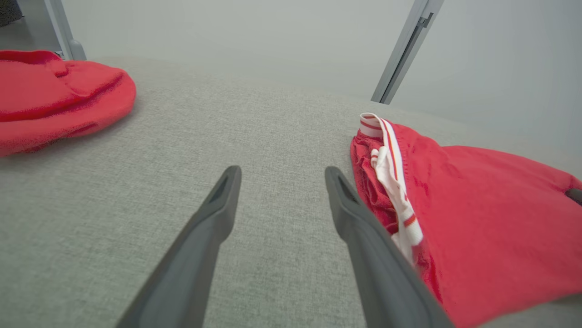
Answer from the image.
Q: For this image, determine the depth of the surface at (459, 185). Tell me briefly.
A: Its depth is about 0.211 m.
Q: From the surface at (452, 269), how far is the surface at (409, 15)? Tell me briefly.
A: Straight line: 0.617 m.
Q: whether the surface at (409, 15) is farther from the viewer than the surface at (60, 110)
A: Yes.
Q: At what distance from the camera does the surface at (252, 184) appear? Tell me briefly.
A: About 0.189 m.
Q: I want to know how far the surface at (479, 69) is from the camera. Tell me briefly.
A: It's roughly 0.597 m from the lens.
Q: Between the surface at (60, 110) and the surface at (252, 184), how far is it? Tell me briefly.
A: Just about 0.186 m.
Q: How far into the scene is the surface at (452, 269), counting from the camera? Tell me briefly.
A: Depth: 0.151 m.
